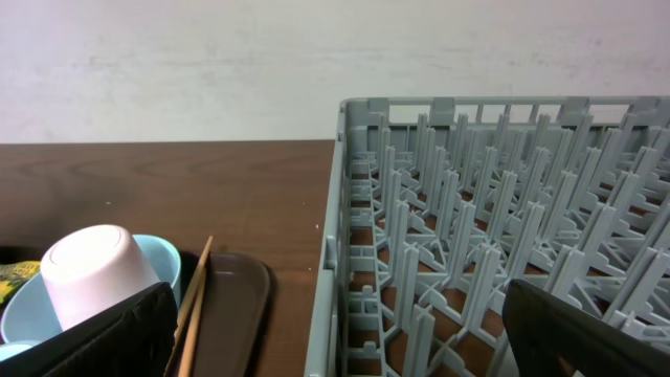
**If x were measured rightward from the left edge, which of the small light-blue bowl at (28, 324) and the image centre would have the higher x, the centre or the object?**
the centre

**Swinging the camera right or left would put the pale round cup at (96, 270) closer to the centre of view. Which is it?**
left

